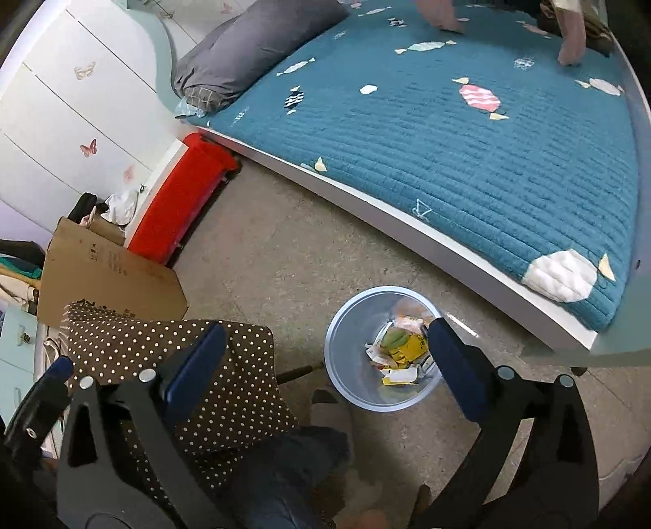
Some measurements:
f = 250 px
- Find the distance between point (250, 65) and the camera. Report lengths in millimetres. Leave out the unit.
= 800
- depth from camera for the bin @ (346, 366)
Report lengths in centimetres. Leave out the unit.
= 53.2
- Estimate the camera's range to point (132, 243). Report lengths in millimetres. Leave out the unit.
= 1111
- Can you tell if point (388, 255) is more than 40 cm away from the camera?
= yes
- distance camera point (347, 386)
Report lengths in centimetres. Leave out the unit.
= 46.3
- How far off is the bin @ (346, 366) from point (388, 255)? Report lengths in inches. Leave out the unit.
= 15.4
